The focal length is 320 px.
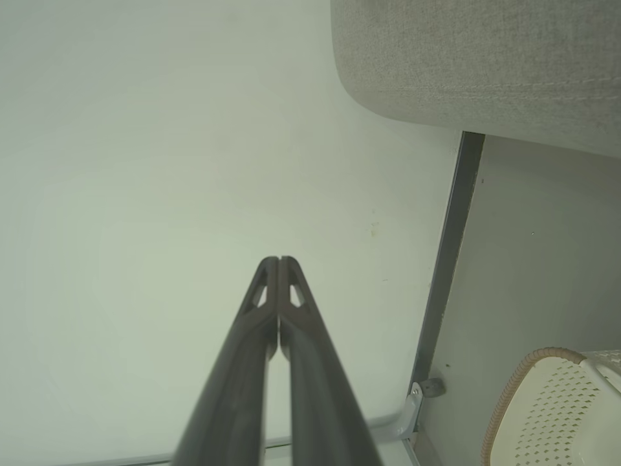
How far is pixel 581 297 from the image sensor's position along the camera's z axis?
47.6 cm

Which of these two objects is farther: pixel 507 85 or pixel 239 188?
pixel 239 188

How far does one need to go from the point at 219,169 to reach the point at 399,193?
0.358 m

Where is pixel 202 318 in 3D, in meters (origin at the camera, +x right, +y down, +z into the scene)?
(-0.239, 0.187, 0.671)

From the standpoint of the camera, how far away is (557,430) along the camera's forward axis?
466 millimetres

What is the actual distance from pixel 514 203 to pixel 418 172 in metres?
0.180

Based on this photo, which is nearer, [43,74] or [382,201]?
[43,74]

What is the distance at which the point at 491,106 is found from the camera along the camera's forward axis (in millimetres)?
210

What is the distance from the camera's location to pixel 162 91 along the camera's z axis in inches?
19.50

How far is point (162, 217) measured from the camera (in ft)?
1.867

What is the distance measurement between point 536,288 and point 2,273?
0.962m

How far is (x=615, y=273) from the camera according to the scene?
16.89 inches

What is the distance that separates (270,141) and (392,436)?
0.895 m

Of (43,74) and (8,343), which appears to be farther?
(8,343)

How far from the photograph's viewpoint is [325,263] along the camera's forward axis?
689 mm

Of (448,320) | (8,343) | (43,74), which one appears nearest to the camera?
(43,74)

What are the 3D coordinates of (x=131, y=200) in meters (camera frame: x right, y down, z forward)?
(-0.316, -0.059, 0.545)

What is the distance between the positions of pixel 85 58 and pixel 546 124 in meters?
0.568

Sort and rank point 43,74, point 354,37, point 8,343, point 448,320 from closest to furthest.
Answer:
point 354,37, point 43,74, point 8,343, point 448,320

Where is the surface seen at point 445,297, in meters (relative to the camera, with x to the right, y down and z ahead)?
(0.336, 0.161, 0.791)

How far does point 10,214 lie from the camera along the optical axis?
0.496 m

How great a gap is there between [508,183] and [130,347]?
839 millimetres

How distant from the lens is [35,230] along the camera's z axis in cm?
51.7
